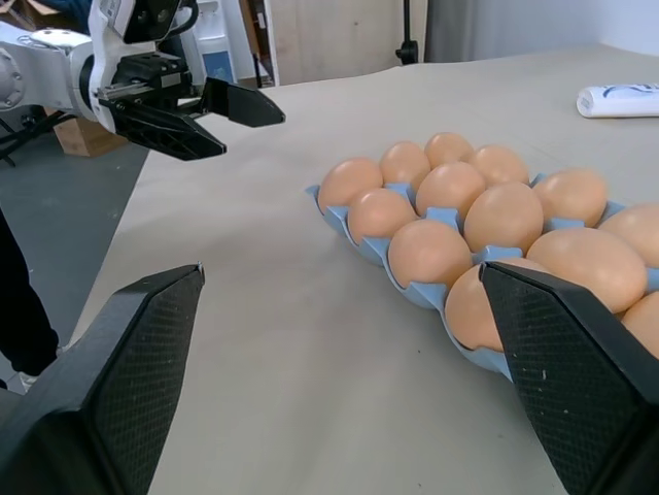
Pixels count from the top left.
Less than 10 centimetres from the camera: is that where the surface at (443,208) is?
No

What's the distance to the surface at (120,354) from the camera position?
Approx. 6.2 centimetres

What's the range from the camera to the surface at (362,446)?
Approx. 17.0 centimetres

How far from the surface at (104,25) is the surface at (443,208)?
Approx. 24.7 centimetres

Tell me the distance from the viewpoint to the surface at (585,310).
Approx. 7.0 centimetres

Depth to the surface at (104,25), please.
Approx. 25.9 centimetres

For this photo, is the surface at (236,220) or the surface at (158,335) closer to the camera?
The surface at (158,335)

